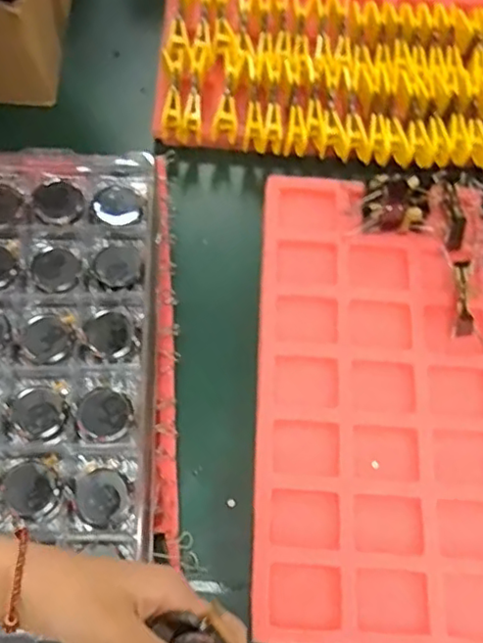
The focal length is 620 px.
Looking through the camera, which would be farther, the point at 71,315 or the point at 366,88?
the point at 366,88

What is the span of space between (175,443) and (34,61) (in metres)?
0.47

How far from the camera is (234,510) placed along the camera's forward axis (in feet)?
1.95

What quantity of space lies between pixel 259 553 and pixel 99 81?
0.62 meters

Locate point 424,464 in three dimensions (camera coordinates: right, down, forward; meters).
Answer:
(0.180, 0.142, 0.607)

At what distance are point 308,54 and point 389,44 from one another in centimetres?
9.7

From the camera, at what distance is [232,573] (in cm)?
56.4

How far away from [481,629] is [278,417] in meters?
0.26

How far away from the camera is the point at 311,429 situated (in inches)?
24.17

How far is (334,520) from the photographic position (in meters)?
0.58

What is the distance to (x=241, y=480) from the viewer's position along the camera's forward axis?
0.60 metres

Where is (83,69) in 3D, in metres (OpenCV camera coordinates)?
(-0.201, -0.316, 0.829)

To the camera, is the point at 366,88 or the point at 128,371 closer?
the point at 128,371

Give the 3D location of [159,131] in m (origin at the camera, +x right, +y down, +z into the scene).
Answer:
(-0.097, -0.220, 0.761)

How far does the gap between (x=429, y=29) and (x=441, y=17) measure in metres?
0.03

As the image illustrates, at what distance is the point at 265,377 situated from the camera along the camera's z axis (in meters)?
0.64

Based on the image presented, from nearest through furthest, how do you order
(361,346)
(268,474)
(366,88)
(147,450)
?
(147,450) → (268,474) → (361,346) → (366,88)

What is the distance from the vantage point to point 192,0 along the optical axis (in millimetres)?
815

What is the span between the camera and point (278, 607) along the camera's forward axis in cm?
53.2

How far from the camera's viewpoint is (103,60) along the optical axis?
0.84 m

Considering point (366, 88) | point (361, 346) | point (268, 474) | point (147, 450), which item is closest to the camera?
point (147, 450)

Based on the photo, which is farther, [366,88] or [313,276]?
[366,88]

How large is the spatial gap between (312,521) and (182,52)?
555 mm
